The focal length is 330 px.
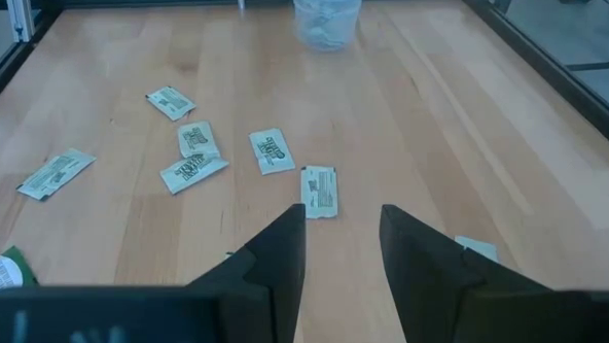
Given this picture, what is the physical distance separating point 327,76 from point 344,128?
0.339 ft

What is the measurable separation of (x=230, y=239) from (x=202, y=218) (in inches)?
1.37

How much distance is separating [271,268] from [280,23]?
1.804 feet

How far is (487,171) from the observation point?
1.128ft

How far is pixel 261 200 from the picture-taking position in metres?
0.32

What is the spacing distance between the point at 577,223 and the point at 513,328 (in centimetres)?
34.1

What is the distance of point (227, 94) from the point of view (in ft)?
1.38

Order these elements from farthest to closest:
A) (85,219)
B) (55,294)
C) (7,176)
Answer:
1. (7,176)
2. (85,219)
3. (55,294)

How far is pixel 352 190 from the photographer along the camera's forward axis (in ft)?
1.07

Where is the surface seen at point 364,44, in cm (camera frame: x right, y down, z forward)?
(9.2, -19.3, 50.9)

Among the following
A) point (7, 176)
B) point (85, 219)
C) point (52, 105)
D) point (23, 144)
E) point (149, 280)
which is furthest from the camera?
point (52, 105)

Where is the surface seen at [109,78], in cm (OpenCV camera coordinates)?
(-25.3, -12.0, 43.9)

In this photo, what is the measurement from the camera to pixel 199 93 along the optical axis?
0.42 metres

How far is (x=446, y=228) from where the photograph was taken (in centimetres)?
29.9

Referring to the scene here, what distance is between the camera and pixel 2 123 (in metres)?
0.38

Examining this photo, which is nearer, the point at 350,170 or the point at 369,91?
the point at 350,170

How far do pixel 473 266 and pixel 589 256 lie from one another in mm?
306

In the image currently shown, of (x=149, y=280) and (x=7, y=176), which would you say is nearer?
(x=149, y=280)

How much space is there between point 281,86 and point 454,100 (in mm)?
222

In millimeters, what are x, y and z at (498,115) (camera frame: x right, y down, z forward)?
(238, -68, 404)

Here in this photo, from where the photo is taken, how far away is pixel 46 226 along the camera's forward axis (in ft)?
0.96

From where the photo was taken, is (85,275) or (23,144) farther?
(23,144)

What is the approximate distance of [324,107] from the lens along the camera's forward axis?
0.41 metres
